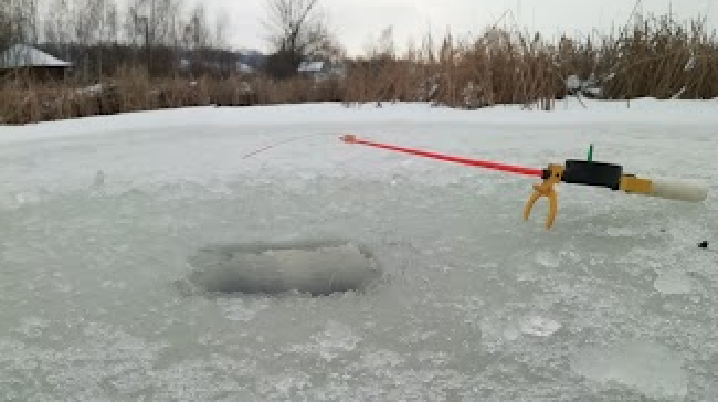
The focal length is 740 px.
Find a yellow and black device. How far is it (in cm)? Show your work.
Pixel: (566, 175)
Edge pixels: (345, 140), (703, 197)
Span in the image = √((703 - 345)² + (197 - 140)²) = 363 px
Real span ≈ 37.5 cm
Distance = focal length · real span / span in the image = 740 · 37.5 / 363 = 76.4 cm
